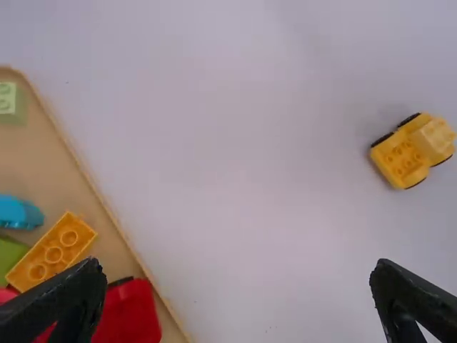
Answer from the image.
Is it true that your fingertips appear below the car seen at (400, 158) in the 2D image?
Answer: Yes.
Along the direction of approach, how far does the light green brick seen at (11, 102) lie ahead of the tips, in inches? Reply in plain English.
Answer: Looking down the gripper's axis, the fingertips are behind the light green brick seen at (11, 102) by 7.3 in.
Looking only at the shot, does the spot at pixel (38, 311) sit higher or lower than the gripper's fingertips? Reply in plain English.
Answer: In the shot, the spot at pixel (38, 311) appears lower than the gripper's fingertips.
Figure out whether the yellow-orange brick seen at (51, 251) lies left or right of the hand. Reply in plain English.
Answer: To grasp the yellow-orange brick seen at (51, 251), the jaws have to slide left.
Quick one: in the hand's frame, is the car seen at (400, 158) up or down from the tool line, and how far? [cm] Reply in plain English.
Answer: The up/down offset of the car seen at (400, 158) from the tool axis, in gripper coordinates, is 4.6 cm down.
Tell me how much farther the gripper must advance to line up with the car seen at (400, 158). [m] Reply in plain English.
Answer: In the gripper's forward direction, the gap from the tips to the car seen at (400, 158) measures 0.211 m.
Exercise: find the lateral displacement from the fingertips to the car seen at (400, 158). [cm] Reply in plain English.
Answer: Compared with the fingertips, the car seen at (400, 158) sits off to the side by 18.2 cm right.
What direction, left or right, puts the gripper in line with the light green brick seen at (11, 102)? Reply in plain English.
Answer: In the photo, the light green brick seen at (11, 102) is found to the left of the gripper.
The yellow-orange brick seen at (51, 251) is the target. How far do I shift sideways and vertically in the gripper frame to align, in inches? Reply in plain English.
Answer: To line the gripper up with the yellow-orange brick seen at (51, 251) in its own frame, it should move 5.8 in left and 3.2 in down.
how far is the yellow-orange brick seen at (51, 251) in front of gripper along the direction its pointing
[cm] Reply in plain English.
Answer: In the gripper's forward direction, the gap from the tips to the yellow-orange brick seen at (51, 251) measures 10.2 cm.
